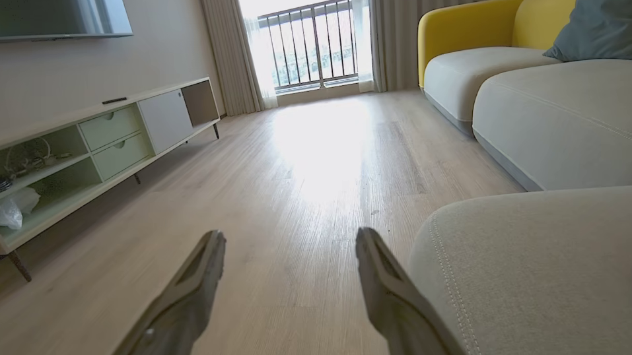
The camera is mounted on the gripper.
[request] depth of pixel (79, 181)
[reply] The depth is 144.6 cm.
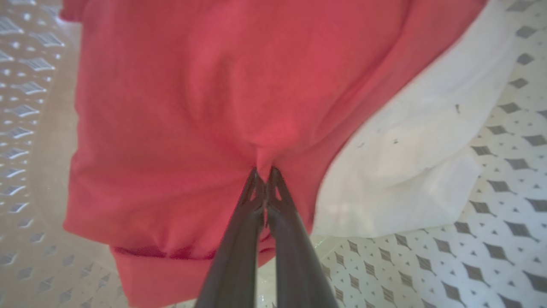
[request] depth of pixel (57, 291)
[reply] The depth is 11.8 cm.
